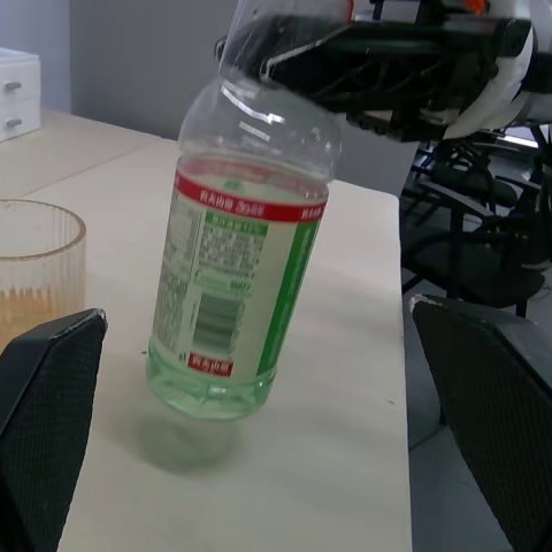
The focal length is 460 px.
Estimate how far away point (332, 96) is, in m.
0.159
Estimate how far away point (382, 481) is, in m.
0.236
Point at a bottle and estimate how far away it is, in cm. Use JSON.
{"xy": [259, 146], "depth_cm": 16.3}
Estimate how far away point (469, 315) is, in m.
0.080
